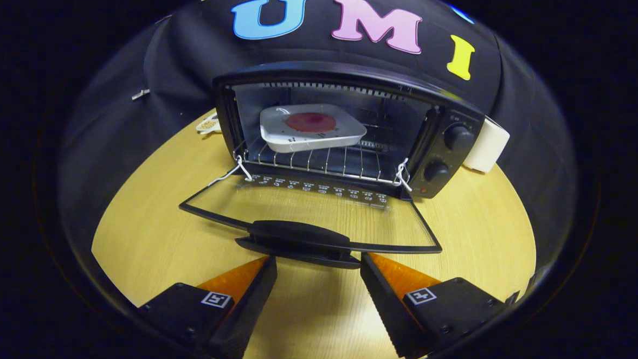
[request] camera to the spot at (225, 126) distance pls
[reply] about 22.1 centimeters
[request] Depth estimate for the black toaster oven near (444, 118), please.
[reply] about 15.7 centimeters
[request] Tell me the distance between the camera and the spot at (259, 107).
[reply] about 26.7 centimeters
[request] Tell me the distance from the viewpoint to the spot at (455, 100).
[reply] about 14.0 centimeters
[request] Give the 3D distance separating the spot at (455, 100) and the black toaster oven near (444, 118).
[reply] about 3.4 centimeters
